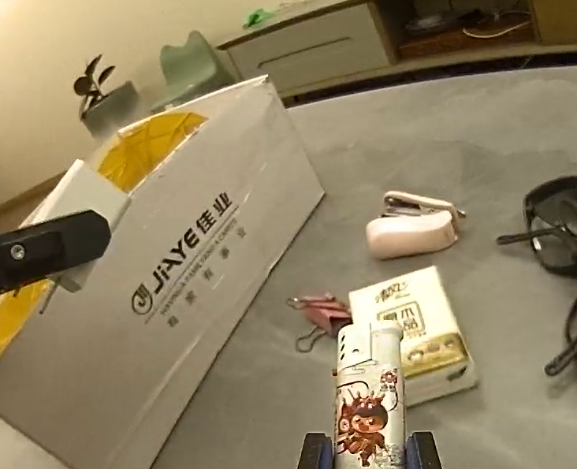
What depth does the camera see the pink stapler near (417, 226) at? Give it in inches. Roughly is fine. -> 12 in
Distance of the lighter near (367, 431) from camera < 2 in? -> nope
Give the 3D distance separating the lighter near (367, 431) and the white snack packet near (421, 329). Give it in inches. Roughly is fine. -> 5 in
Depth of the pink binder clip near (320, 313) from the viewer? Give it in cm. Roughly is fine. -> 29 cm
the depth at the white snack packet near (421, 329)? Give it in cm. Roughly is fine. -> 23 cm
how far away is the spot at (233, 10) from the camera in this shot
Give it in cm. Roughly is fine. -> 202 cm
